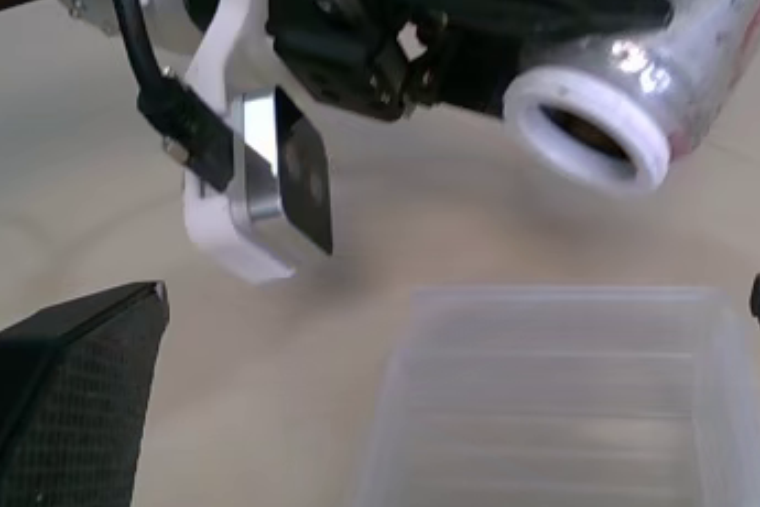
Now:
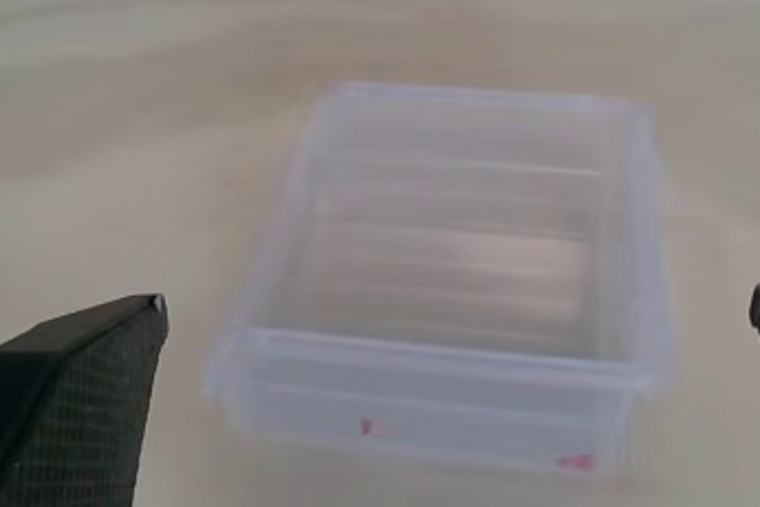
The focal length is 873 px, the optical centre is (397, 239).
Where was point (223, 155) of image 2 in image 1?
[320, 359]
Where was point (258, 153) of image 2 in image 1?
[353, 354]
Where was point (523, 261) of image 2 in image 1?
[622, 451]
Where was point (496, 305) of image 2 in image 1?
[601, 501]
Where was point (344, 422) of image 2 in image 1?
out of view
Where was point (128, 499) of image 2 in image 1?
on the gripper
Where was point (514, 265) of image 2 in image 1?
[613, 457]
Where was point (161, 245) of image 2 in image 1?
[270, 458]
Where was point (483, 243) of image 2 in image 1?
[580, 435]
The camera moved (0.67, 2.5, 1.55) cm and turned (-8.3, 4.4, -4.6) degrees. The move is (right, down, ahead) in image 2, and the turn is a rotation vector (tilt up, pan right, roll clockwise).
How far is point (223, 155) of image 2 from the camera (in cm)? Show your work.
Match in image 1: (320, 359)
Lens distortion: small
Without the rotation = (320, 359) rotated by (8.3, -4.4, 4.6) degrees = (248, 223)
Shift in y = 223 - 155 = 68 px
Pixels from centre = 223 - 239 = -16 px
Depth = (focal length · move down - pixels from centre · move ahead) / shift = (873 · 2.5 - (-16) · 1.55) / 68 = (2182.5 - (-24.8)) / 68 = 2207.3 / 68 = 32.5 cm
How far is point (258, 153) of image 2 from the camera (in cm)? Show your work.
Match in image 1: (353, 354)
Lens distortion: small
Without the rotation = (353, 354) rotated by (8.3, -4.4, 4.6) degrees = (282, 221)
Shift in y = 221 - 153 = 68 px
Pixels from centre = 221 - 239 = -18 px
Depth = (focal length · move down - pixels from centre · move ahead) / shift = (873 · 2.5 - (-18) · 1.55) / 68 = (2182.5 - (-27.9)) / 68 = 2210.4 / 68 = 32.5 cm
